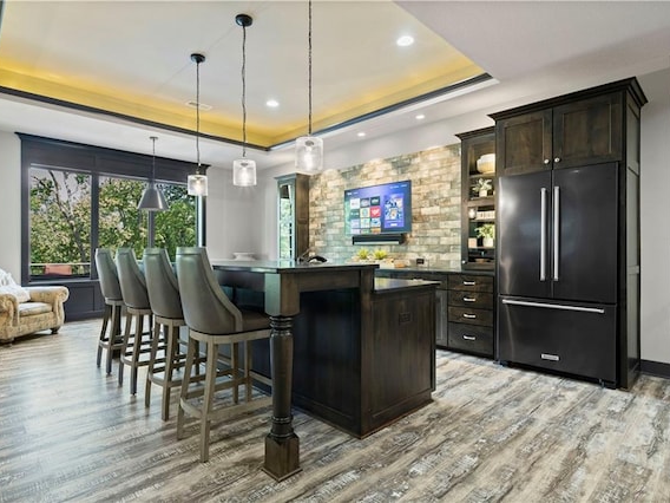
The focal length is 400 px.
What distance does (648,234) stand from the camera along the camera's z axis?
12.4ft

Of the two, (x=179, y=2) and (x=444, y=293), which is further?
(x=444, y=293)

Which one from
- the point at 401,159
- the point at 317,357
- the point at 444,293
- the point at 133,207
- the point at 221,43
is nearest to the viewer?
the point at 317,357

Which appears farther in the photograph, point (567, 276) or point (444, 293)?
point (444, 293)

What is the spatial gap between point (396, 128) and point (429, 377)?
145 inches

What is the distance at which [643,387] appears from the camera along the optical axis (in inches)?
135

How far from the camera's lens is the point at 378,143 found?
603 centimetres

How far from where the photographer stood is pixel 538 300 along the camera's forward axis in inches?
148

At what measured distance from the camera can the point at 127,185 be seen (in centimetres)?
697

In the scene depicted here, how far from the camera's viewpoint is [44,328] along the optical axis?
510 centimetres

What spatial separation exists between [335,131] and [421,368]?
12.8 feet

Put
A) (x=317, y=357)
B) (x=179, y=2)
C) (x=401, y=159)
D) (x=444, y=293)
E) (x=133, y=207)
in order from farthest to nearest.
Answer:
(x=133, y=207) → (x=401, y=159) → (x=444, y=293) → (x=179, y=2) → (x=317, y=357)

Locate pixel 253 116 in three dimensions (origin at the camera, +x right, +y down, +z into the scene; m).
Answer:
(-1.25, -2.05, 6.09)

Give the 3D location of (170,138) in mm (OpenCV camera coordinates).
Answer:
(-2472, -1689, 5991)

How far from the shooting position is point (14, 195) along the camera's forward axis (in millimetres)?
5696

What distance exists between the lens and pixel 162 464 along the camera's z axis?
209 cm

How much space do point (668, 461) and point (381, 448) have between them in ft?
4.99

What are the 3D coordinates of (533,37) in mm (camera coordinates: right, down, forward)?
(1542, -1664, 3190)

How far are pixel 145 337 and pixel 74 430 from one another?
97.5 inches

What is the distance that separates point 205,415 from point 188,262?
84 cm

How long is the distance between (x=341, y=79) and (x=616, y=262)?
11.1 feet

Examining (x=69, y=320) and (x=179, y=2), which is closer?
(x=179, y=2)

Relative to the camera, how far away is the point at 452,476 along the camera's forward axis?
2.03 metres
